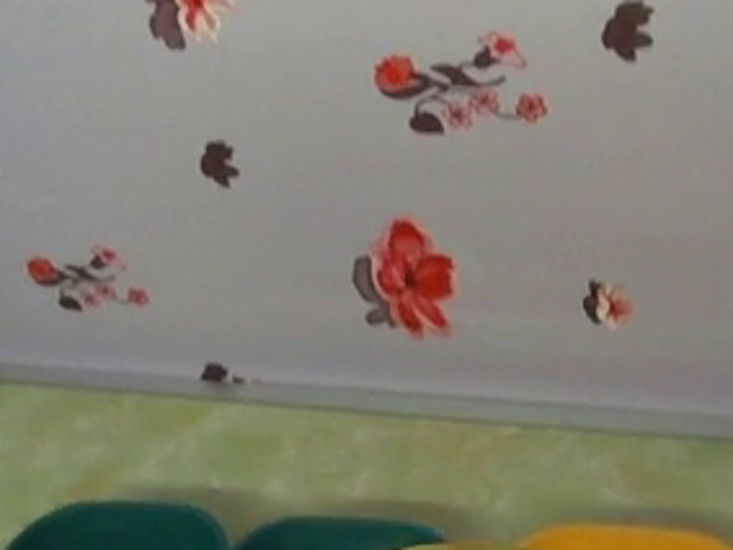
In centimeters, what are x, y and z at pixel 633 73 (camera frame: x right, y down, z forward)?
(17.5, -13.2, 64.0)

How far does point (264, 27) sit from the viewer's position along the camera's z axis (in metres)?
0.699

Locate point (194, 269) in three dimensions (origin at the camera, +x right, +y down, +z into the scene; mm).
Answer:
(-144, -6, 868)

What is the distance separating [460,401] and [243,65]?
13.17 inches

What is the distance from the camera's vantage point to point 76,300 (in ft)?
3.076

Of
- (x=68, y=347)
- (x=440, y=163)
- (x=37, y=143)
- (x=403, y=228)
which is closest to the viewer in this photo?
(x=440, y=163)

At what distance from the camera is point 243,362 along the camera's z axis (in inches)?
36.44

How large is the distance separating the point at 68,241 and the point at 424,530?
1.362 ft

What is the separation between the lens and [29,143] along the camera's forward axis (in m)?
0.831

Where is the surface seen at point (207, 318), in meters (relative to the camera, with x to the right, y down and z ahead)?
(-0.138, 0.037, 0.904)

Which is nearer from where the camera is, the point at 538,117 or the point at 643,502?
the point at 538,117

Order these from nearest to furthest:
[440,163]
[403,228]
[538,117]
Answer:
[538,117]
[440,163]
[403,228]

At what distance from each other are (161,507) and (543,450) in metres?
0.290

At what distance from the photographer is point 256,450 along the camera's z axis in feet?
2.788

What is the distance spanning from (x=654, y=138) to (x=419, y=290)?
9.26 inches

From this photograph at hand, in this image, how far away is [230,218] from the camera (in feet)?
2.690

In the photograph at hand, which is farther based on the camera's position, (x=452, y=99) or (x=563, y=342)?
(x=563, y=342)

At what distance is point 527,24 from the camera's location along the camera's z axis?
64.1 cm

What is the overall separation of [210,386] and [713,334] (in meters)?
0.447

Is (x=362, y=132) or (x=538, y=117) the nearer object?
(x=538, y=117)

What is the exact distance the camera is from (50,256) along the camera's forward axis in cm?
91.0

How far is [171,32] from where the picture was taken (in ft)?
2.372

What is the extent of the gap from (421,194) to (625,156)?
0.510 ft
